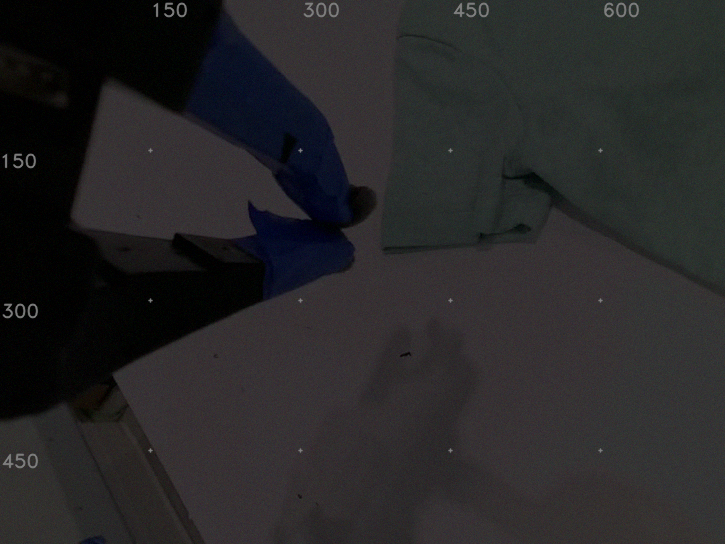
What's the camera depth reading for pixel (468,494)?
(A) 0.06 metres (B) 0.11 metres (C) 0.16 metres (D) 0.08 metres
(C)

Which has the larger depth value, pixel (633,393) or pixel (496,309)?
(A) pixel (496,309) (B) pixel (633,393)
(A)

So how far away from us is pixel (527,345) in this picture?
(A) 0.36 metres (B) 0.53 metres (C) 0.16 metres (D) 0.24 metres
(C)

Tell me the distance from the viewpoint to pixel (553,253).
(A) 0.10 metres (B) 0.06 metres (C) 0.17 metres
(C)

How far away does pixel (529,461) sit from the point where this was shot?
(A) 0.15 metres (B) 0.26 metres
(A)

